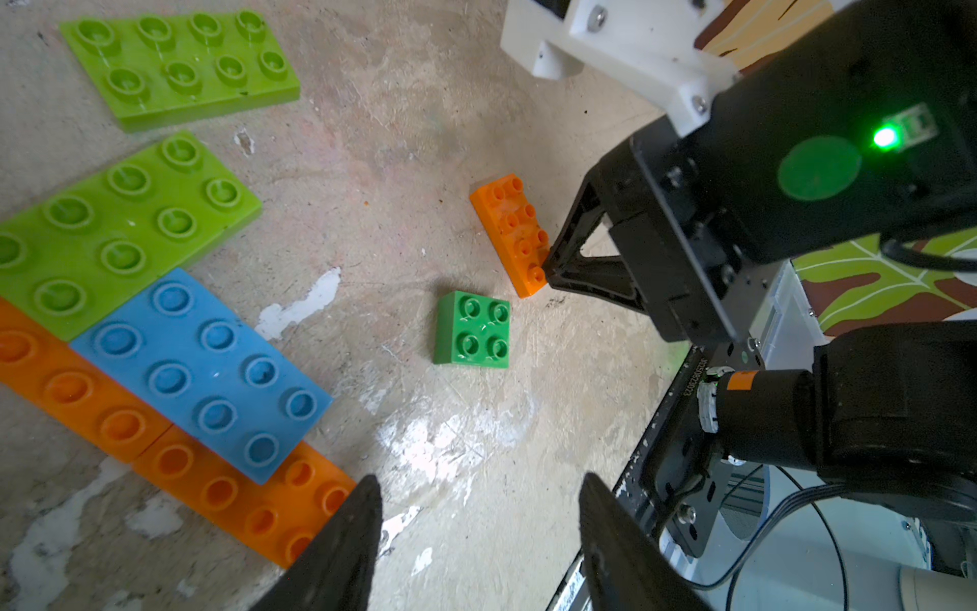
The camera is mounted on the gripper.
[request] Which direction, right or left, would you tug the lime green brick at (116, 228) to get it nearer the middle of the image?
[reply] Right.
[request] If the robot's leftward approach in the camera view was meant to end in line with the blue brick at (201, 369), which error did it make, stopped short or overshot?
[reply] Stopped short.
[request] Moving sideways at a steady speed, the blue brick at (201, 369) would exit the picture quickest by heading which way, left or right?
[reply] Left.
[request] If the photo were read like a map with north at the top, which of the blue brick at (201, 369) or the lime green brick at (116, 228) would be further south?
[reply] The blue brick.
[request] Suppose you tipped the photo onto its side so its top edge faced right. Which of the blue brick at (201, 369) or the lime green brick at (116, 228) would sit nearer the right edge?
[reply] The lime green brick.
